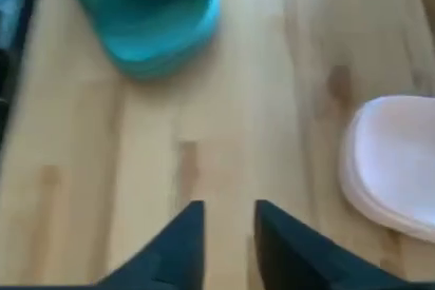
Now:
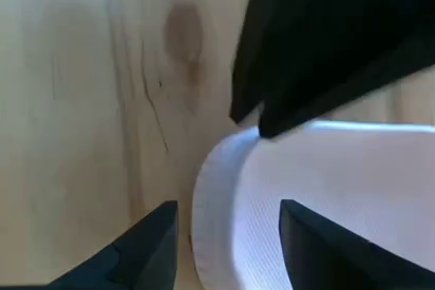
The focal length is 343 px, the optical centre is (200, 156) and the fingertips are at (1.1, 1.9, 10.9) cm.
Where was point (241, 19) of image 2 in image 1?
[380, 66]
